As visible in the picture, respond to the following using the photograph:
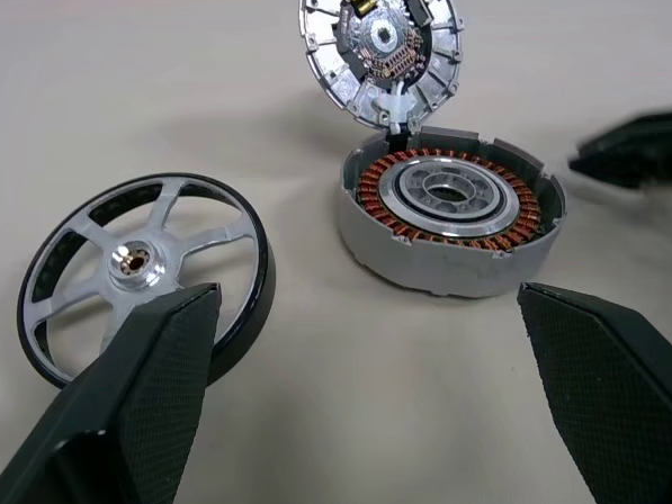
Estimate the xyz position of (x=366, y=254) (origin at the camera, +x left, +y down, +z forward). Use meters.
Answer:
(-0.012, 0.001, 0.177)

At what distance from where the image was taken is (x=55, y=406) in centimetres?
6.0

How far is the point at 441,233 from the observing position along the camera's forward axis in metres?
0.168

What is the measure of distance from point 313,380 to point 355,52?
0.498ft

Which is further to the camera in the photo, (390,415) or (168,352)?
(390,415)

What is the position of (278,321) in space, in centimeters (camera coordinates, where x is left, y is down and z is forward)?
(2.1, 2.6, 16.3)

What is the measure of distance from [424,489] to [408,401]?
2.7 centimetres

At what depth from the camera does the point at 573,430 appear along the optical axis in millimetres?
81

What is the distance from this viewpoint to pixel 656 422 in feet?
0.198

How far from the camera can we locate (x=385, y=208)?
180 mm

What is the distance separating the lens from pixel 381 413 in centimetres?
13.7

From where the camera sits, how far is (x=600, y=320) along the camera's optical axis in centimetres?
7.4

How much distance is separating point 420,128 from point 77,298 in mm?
166

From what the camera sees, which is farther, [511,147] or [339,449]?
[511,147]

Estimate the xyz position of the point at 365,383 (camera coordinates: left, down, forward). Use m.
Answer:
(-0.010, 0.043, 0.145)

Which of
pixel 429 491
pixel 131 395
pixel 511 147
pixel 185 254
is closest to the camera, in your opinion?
pixel 131 395

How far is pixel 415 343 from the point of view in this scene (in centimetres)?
15.7

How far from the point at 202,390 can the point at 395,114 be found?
0.166 meters

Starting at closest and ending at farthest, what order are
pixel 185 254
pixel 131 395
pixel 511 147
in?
pixel 131 395 < pixel 185 254 < pixel 511 147

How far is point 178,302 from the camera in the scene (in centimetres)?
8.4

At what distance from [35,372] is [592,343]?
16.0cm

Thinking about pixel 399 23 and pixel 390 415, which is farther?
pixel 399 23

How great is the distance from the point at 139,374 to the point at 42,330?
117 millimetres
